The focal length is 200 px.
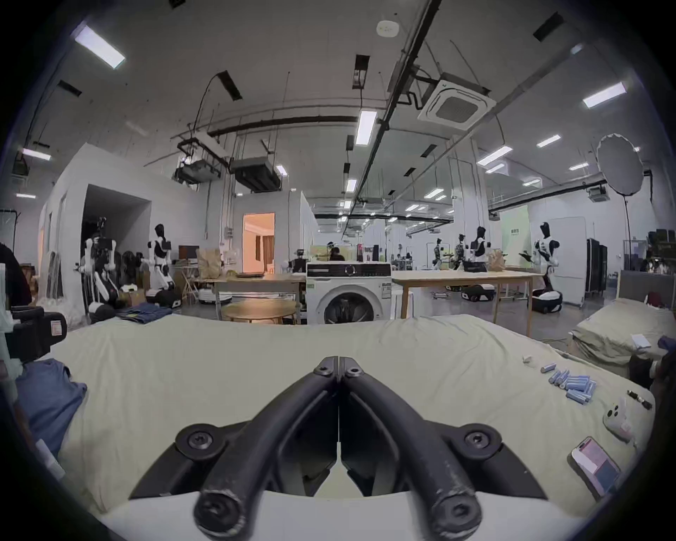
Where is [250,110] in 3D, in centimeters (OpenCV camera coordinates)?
(-216.0, -398.3, 360.6)

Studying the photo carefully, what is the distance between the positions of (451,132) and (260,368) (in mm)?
7719

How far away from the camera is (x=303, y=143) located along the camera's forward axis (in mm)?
6185

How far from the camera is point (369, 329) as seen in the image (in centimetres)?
81.8

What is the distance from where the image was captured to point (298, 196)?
6181 mm

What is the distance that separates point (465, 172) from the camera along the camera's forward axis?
534.9 cm

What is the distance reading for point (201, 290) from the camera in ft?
10.874

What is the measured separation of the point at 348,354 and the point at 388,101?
449.5 centimetres

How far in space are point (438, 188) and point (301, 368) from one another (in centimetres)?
807.1

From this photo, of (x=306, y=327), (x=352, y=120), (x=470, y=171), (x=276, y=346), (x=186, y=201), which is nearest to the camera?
(x=276, y=346)

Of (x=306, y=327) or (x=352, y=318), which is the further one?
(x=352, y=318)

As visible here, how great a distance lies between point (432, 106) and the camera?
2.203 metres

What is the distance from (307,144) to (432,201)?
543.7 cm

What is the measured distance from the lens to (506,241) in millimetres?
3721

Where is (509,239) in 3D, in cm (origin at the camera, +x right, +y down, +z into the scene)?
(411.4, -74.9, 360.5)

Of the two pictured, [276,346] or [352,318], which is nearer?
[276,346]

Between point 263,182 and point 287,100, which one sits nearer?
point 287,100

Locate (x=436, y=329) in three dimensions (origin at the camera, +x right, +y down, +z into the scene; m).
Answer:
(0.412, 0.249, 0.754)

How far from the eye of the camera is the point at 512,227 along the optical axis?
351.1cm

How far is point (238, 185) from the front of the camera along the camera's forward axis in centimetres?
598.9

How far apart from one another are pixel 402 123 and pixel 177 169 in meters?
6.831

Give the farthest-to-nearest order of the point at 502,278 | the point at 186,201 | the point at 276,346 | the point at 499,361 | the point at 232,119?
the point at 186,201, the point at 232,119, the point at 502,278, the point at 276,346, the point at 499,361

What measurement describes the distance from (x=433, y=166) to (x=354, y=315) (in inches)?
290.97
